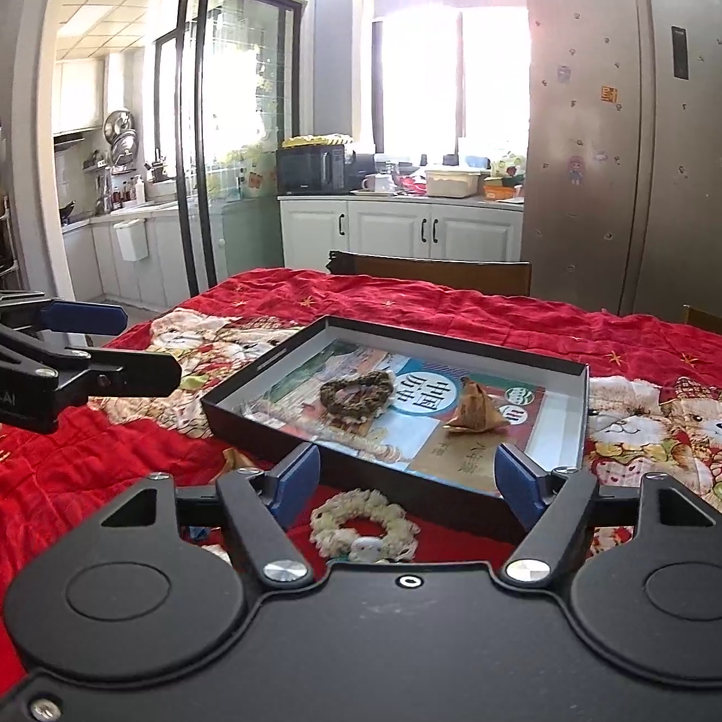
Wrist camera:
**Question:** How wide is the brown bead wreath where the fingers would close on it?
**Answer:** 6.5 cm.

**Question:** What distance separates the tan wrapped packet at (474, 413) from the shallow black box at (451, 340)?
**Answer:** 12.7 cm.

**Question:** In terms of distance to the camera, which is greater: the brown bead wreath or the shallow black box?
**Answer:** The shallow black box.

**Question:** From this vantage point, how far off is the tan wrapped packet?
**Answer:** 34.5 cm.

